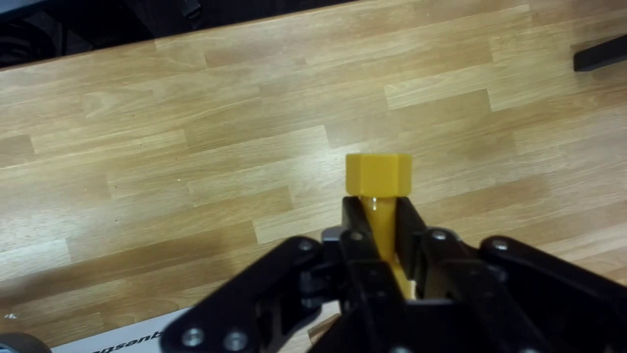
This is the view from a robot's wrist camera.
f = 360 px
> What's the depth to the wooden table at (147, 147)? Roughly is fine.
37 cm
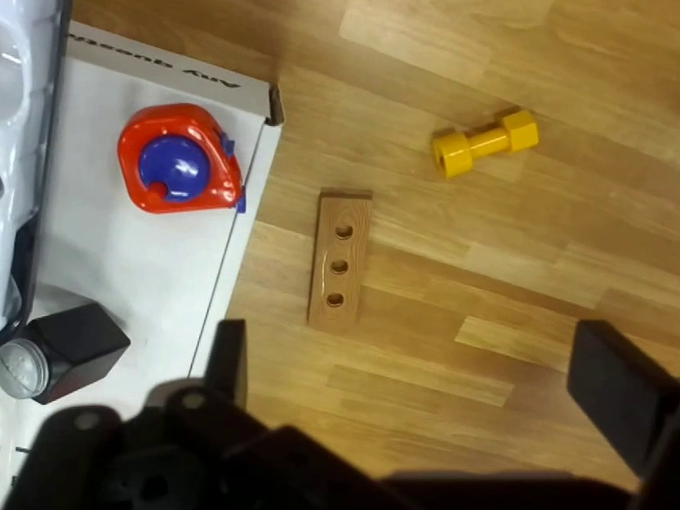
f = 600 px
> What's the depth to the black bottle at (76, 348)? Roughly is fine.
32 cm
